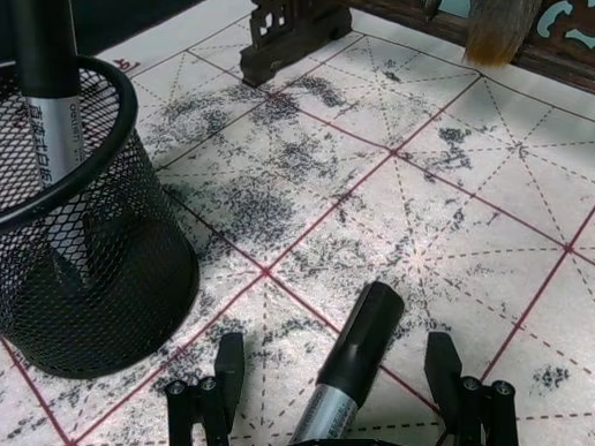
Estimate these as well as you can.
marker visible = Yes
